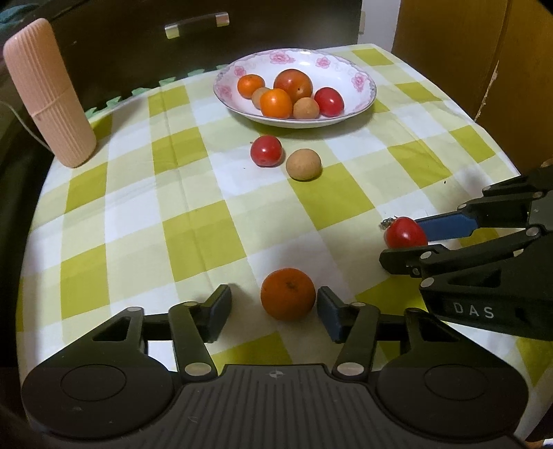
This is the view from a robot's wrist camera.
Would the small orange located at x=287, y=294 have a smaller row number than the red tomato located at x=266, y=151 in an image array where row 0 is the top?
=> no
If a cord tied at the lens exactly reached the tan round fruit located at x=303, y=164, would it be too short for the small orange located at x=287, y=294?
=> no
